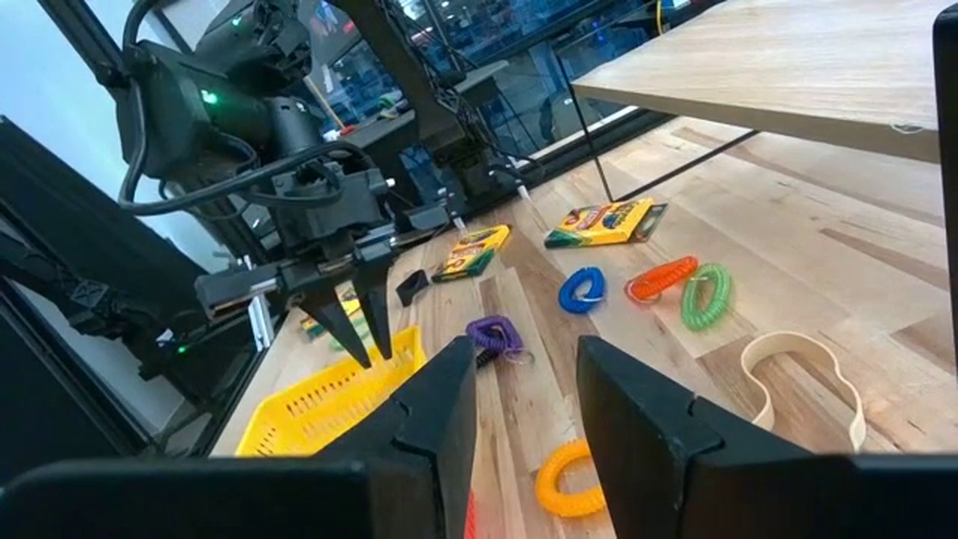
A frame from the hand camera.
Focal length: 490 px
> In comparison with the orange coil at <674, 271>, is the yellow basket at <318, 409> positioned left or right in the photo?
left
> Judging by the image, which way, down or up, should the yellow basket at <318, 409> go to reach the orange coil at <674, 271>?
up
> On screen, must the yellow basket at <318, 409> move down or up to reach the green coil at <704, 316>?
up
> If the robot picked up the green coil at <704, 316>, which horizontal direction would it need to carry it to reach the yellow basket at <318, 409>?
left
> With the green coil at <704, 316> as the goal, is the required motion of the purple coil at <494, 334> to the left or to the right in the image?
right
